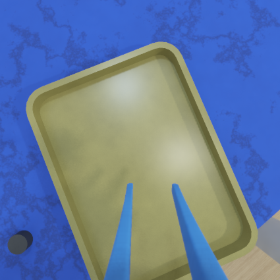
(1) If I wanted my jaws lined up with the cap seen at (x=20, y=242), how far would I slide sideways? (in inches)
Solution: 5.6 in left
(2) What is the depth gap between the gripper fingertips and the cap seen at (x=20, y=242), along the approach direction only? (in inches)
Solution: 2.8 in
